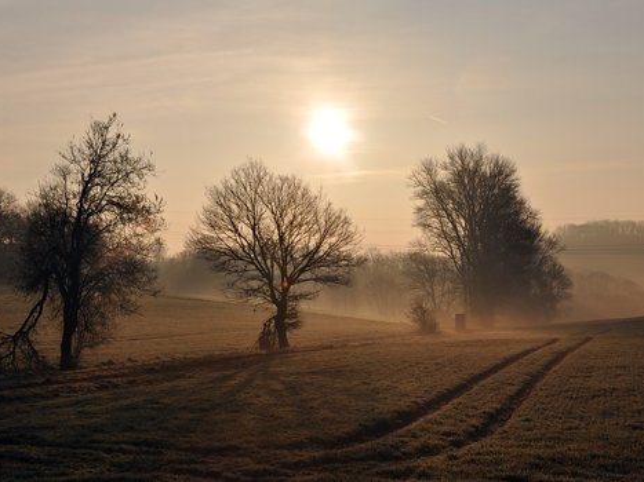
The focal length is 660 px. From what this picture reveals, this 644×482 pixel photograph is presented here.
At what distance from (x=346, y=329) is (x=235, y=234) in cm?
2878

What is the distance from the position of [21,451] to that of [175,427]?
4.07 meters

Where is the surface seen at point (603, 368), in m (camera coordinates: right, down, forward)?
(12.24, 5.56, 29.37)

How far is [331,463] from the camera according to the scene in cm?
1573

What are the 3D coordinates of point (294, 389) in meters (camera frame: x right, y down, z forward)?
(-1.05, 5.63, 25.12)

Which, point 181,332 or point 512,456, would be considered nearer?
point 512,456

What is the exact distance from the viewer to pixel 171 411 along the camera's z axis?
67.4ft

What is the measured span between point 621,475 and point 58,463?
41.1 feet

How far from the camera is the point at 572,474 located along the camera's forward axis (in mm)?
14656

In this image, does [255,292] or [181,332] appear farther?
[181,332]

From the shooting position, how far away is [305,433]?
1809 cm

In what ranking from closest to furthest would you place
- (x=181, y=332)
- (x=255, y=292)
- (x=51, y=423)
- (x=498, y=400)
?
(x=51, y=423) → (x=498, y=400) → (x=255, y=292) → (x=181, y=332)

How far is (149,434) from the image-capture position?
1751cm

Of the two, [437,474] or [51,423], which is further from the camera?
[51,423]

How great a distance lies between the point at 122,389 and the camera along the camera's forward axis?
24697mm

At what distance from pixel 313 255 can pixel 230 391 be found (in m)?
19.1

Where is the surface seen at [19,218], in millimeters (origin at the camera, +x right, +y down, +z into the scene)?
(-35239, -2652, 75939)

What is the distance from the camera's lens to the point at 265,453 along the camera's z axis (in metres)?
16.3

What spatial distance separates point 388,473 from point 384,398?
784 centimetres

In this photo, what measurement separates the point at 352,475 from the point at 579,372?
1722 centimetres

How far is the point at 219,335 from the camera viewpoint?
58.7m

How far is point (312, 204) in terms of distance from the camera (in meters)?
43.9

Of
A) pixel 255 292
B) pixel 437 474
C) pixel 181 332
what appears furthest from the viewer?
pixel 181 332
